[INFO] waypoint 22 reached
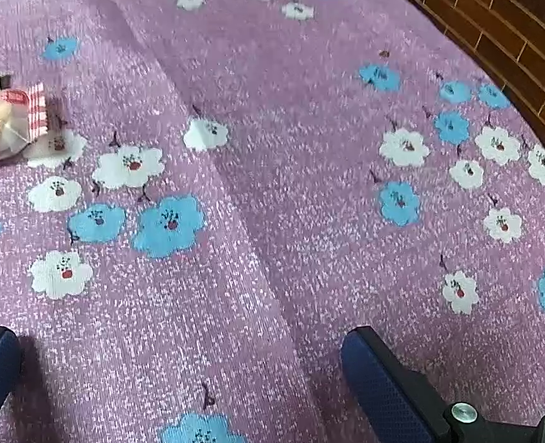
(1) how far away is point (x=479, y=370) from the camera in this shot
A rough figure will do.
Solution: Approximately 121 millimetres.
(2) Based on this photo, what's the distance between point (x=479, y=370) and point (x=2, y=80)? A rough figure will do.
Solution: Approximately 260 millimetres.
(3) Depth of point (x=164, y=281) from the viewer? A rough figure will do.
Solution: Approximately 120 millimetres.
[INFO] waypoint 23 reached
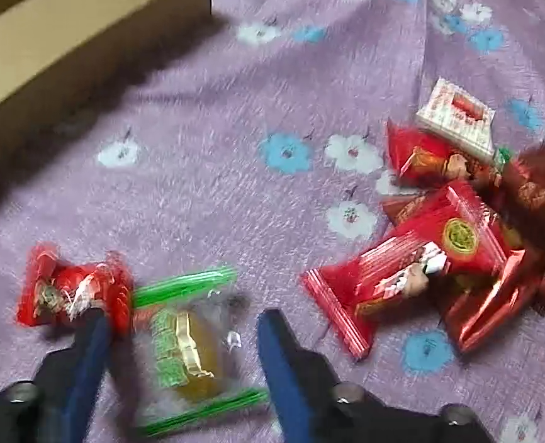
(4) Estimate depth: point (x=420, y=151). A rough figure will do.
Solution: Approximately 156 millimetres.
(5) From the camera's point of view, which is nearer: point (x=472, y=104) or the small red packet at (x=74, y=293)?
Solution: The small red packet at (x=74, y=293).
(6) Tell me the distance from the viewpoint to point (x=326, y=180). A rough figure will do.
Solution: Approximately 162 millimetres.
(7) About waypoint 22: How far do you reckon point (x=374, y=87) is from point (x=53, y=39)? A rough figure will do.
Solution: Approximately 188 millimetres.
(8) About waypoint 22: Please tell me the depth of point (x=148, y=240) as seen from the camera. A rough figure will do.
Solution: Approximately 127 millimetres.
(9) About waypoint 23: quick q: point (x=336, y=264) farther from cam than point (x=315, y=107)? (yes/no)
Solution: No.
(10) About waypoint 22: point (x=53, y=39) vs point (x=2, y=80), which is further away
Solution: Point (x=53, y=39).
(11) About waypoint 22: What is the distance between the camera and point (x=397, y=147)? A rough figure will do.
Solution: Approximately 174 millimetres.
